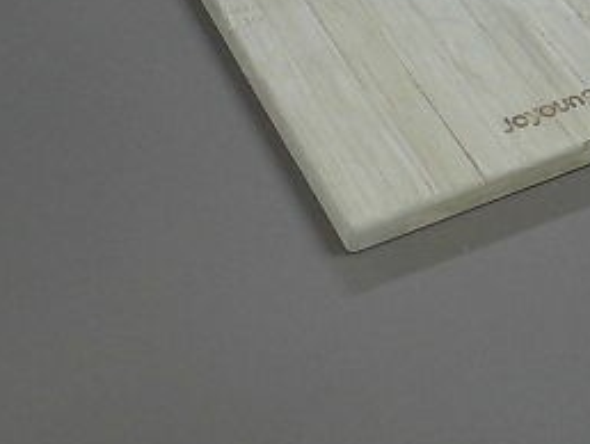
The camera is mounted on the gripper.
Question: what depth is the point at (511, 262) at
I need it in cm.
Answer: About 44.4 centimetres.

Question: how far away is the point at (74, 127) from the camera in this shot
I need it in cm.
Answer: Approximately 50.8 centimetres.

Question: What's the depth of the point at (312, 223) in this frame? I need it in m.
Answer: 0.463 metres, roughly.

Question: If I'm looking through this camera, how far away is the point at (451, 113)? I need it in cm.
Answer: 47.6 centimetres.

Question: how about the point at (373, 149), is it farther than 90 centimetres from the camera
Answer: Nope

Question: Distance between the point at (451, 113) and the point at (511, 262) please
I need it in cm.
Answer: Around 7.5 centimetres.

